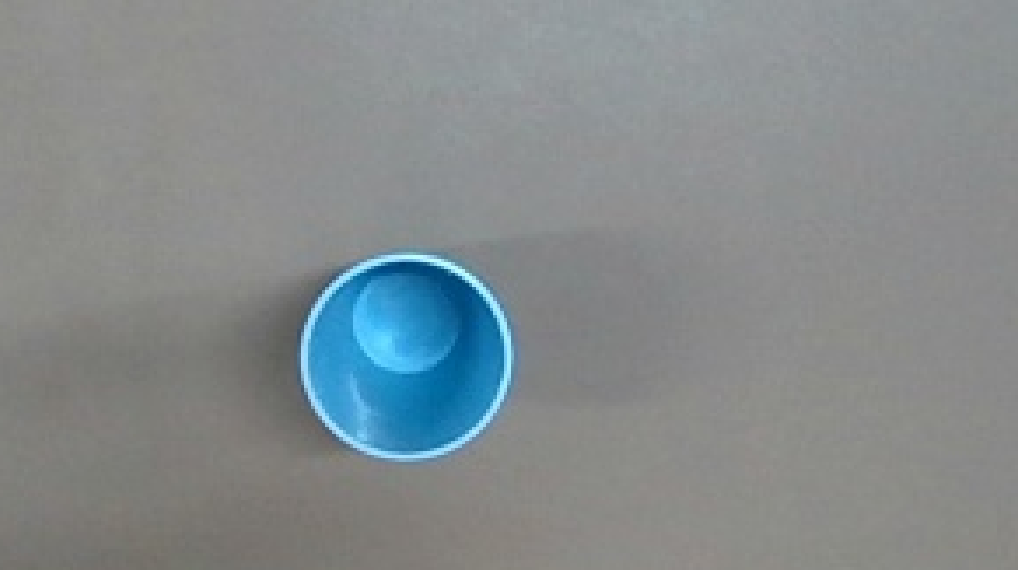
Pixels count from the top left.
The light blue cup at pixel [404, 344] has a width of 9.0 cm.
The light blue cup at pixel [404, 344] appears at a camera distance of 60.3 cm.
